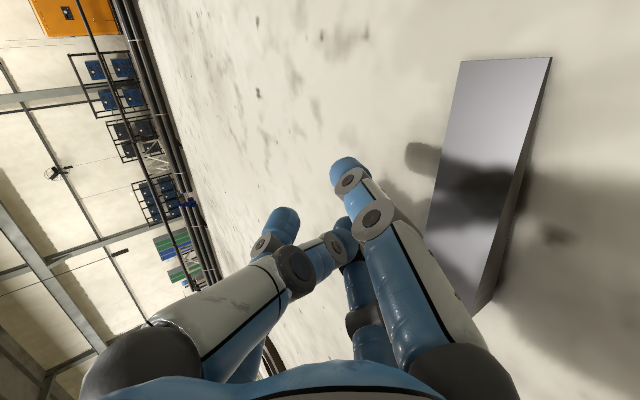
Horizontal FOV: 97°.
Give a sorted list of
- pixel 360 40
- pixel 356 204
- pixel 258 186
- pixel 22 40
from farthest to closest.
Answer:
pixel 22 40 > pixel 258 186 > pixel 360 40 > pixel 356 204

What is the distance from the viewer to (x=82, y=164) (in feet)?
37.758

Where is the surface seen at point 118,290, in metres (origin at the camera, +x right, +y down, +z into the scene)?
(-10.251, 4.604, 14.392)

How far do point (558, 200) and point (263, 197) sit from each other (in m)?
0.301

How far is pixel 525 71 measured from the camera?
89mm

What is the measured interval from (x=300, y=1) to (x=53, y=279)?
1671.3 cm

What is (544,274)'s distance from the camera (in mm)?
108

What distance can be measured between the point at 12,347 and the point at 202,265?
1137.1cm

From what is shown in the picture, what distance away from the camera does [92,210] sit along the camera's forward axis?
12.349 meters

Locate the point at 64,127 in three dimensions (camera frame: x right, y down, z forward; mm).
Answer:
(-9706, -2754, 10746)

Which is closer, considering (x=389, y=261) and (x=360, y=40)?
(x=389, y=261)

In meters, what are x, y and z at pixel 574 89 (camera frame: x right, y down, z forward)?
(0.075, -0.033, 0.083)

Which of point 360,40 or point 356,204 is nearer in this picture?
point 356,204

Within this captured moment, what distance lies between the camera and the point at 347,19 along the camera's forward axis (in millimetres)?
146

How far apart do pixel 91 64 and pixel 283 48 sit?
484.44 inches

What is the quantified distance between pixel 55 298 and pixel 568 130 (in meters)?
17.377

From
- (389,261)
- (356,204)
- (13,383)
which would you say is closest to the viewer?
(389,261)

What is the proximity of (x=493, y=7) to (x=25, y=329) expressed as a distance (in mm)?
19212

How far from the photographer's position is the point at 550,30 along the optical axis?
8.3 cm

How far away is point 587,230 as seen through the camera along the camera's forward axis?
0.302ft

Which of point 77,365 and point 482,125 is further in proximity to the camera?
point 77,365

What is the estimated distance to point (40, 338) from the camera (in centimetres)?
1319.0

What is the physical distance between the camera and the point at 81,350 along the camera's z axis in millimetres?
14526
